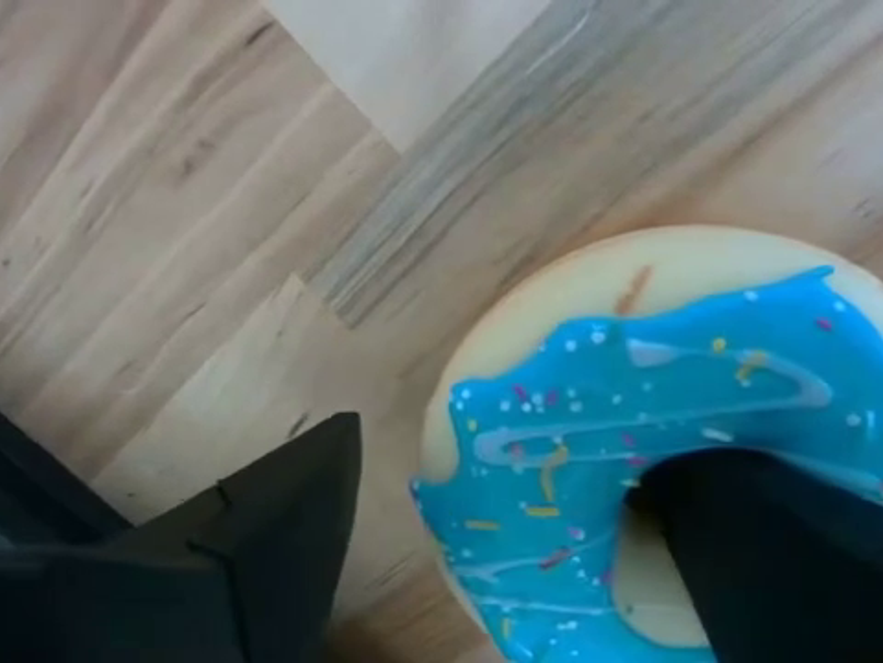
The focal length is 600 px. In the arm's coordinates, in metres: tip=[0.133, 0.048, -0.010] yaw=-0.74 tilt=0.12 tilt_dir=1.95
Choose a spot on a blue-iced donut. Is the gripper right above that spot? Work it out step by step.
Blue-iced donut: pixel (688, 391)
Spot straight below the gripper: (508, 442)
Gap right in the image ≈ 0.026 m
Gap up in the image ≈ 0.019 m
Image right, in the arm's axes = (cos(yaw), sin(yaw)) = (cos(-0.74), sin(-0.74)) = (0.738, -0.674)
Image up, in the arm's axes = (-sin(yaw), cos(yaw)) = (0.674, 0.738)
Move = gap right · image right + gap up · image up = 0.026 · (0.738, -0.674) + 0.019 · (0.674, 0.738) = (0.032, -0.004) m
New position = tip + move = (0.133, 0.048) + (0.032, -0.004) = (0.165, 0.044) m
Length of the move = √(0.032² + (-0.004)²) = 0.032 m
Lined up (within 0.02 m)? 0.032 ≥ 0.02, so no
